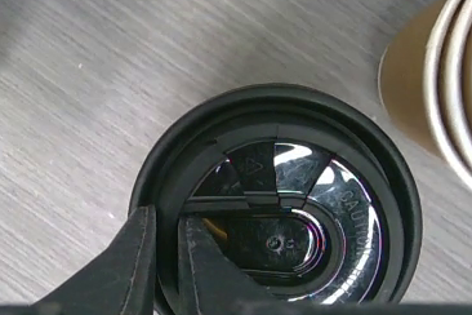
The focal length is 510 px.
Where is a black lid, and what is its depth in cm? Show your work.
Position in the image: (303, 191)
Edge pixels: (157, 213), (413, 182)
Apparent size = √((413 - 157)² + (213 - 182)²) = 258 px
Actual size ≈ 7.2 cm
Distance from the camera = focal length × actual size / apparent size = 510 × 7.2 / 258 = 14.2 cm
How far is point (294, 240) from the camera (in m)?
0.140
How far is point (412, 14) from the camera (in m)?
0.227
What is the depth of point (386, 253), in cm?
13.9
